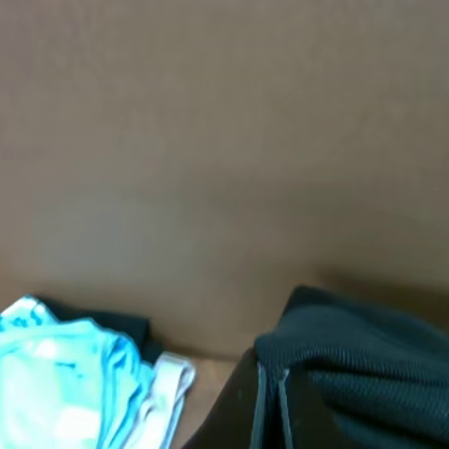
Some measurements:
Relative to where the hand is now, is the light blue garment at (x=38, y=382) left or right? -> Left.
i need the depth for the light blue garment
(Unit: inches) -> Roughly 16.6 inches.
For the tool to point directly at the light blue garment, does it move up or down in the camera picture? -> Down.
